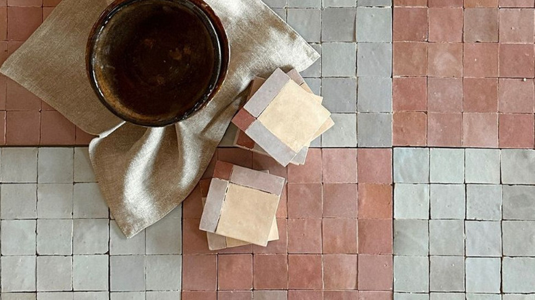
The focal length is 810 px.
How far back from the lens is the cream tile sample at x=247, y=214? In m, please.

1.122

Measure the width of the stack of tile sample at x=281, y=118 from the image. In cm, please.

12.1

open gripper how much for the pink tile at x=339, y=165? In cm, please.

5.3

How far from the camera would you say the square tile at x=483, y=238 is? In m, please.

1.169

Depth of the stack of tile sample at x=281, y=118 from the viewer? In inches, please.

43.3

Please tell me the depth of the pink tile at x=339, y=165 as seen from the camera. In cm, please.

116.3

